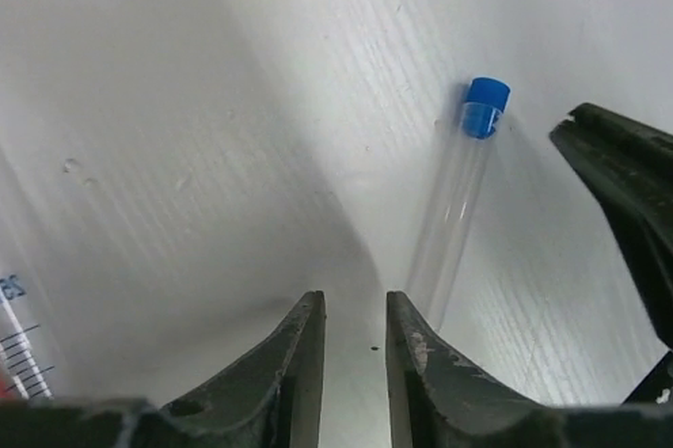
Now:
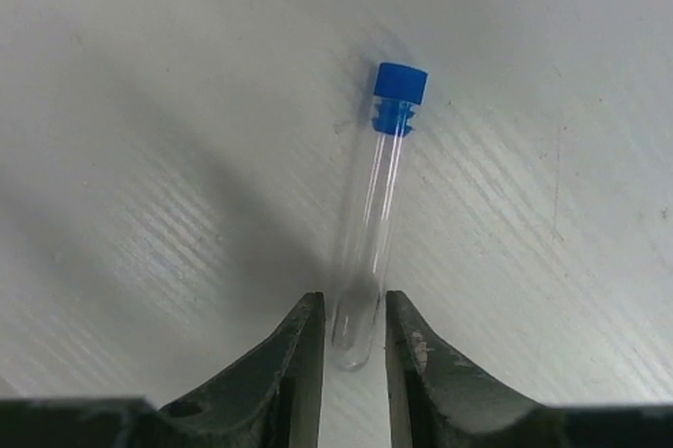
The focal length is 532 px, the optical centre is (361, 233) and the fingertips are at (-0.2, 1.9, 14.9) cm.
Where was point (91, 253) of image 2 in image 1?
[214, 186]
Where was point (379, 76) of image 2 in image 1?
[471, 89]
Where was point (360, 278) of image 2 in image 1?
[433, 278]
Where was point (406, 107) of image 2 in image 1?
[492, 112]
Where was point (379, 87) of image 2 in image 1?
[471, 96]
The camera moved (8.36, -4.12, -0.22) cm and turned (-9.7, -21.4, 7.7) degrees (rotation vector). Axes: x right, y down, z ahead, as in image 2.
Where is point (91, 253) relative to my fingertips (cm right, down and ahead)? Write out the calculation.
Match in image 1: (214, 186)
Lens distortion: small
Without the rotation = (214, 186) rotated by (9.7, 21.4, -7.7) degrees = (404, 102)
Disparity in x = 404 − 91 = 313 px
Pixels from centre = 404 − 361 = 43 px
Depth = (focal length × move right − pixels from centre × move ahead) ÷ disparity = (532 × 8.36 − 43 × (-0.22)) ÷ 313 = (4447.52 − (-9.46)) ÷ 313 = 4456.98 ÷ 313 = 14.2 cm
Right of the camera = (x − centre x) × depth ÷ focal length = (91 − 361) × 14.2 ÷ 532 = -7.2 cm
Down from the camera = (y − centre y) × depth ÷ focal length = (253 − 233) × 14.2 ÷ 532 = 0.5 cm
Offset = (right, down, depth) − fingertips = (-7.2, 0.5, 14.2) − (-0.2, 1.9, 14.9) = (-7.0, -1.4, -0.7) cm
Between the fingers? no
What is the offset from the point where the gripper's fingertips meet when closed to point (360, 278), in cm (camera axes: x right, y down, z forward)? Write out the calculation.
Match in image 1: (433, 278)
Lens distortion: small
Without the rotation = (433, 278) rotated by (9.7, 21.4, -7.7) degrees = (657, 161)
Disparity in x = 657 − 360 = 297 px
Pixels from centre = 657 − 361 = 296 px
Depth = (focal length × move right − pixels from centre × move ahead) ÷ disparity = (532 × 8.36 − 296 × (-0.22)) ÷ 297 = (4447.52 − (-65.12)) ÷ 297 = 4512.64 ÷ 297 = 15.2 cm
Right of the camera = (x − centre x) × depth ÷ focal length = (360 − 361) × 15.2 ÷ 532 = 0.0 cm
Down from the camera = (y − centre y) × depth ÷ focal length = (278 − 233) × 15.2 ÷ 532 = 1.3 cm
Offset = (right, down, depth) − fingertips = (0.0, 1.3, 15.2) − (-0.2, 1.9, 14.9) = (0.2, -0.6, 0.3) cm
Between the fingers? maybe
